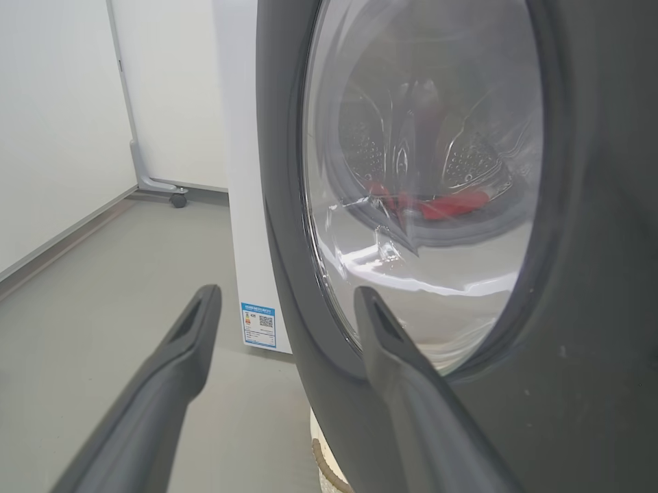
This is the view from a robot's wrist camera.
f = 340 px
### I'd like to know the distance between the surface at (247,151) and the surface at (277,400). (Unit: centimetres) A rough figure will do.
Roughly 41 cm in a straight line.

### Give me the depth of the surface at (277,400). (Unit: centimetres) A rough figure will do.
It's roughly 57 cm from the lens.

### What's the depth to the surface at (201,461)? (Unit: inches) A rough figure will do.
About 19 in from the camera.

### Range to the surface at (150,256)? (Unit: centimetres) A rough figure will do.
About 86 cm from the camera.

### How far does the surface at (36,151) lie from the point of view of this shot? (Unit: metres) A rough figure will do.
About 0.73 m.

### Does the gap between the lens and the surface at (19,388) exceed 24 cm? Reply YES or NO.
YES.

